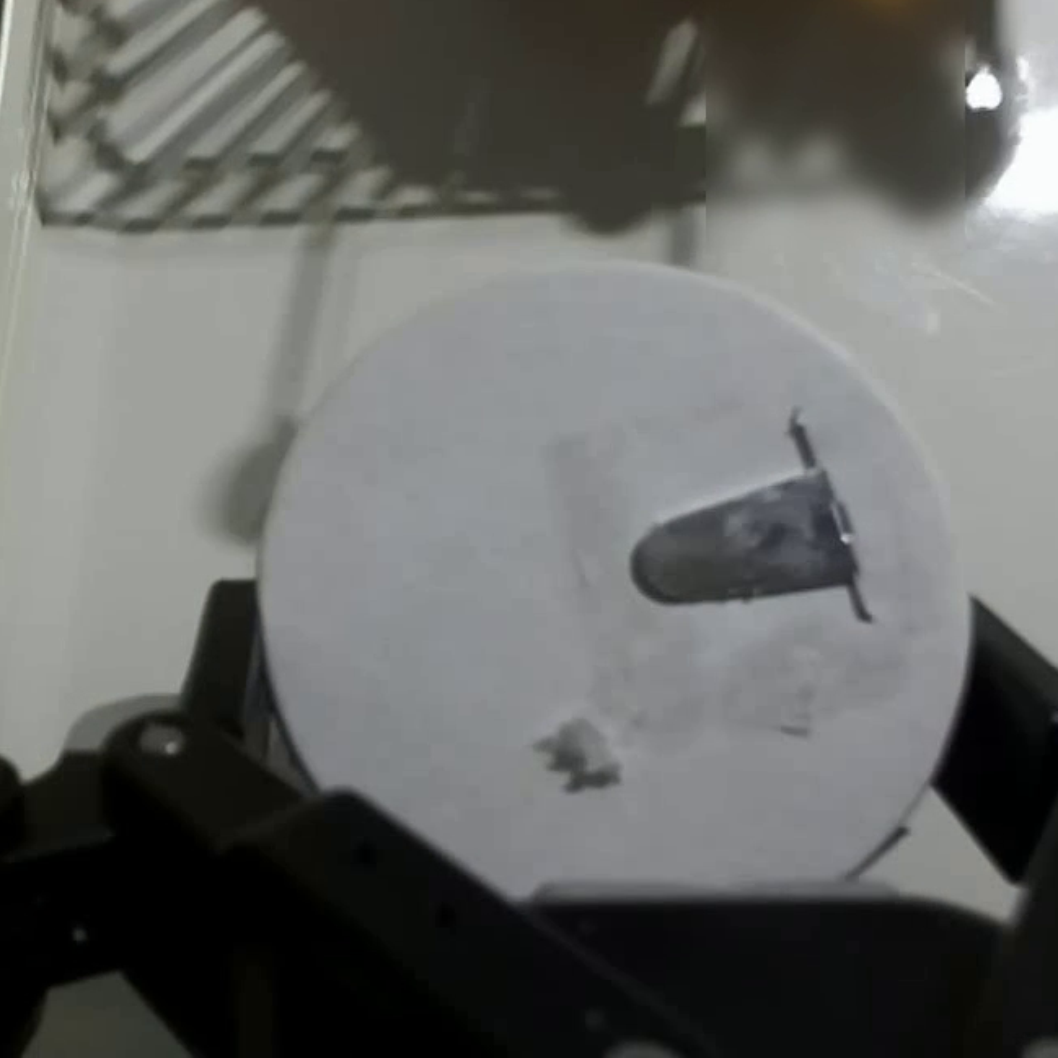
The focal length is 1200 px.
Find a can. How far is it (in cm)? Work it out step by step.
Position in the image: (595, 559)
Endpoints: (257, 595), (954, 561)
Span in pixels = √((954 - 257)² + (595 - 561)²) = 698 px
Actual span ≈ 8.4 cm
Distance from the camera = focal length × actual span / span in pixels = 1200 × 8.4 / 698 = 14.4 cm
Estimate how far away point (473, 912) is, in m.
0.086
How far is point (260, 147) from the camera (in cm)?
35.0
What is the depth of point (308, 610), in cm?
14.9
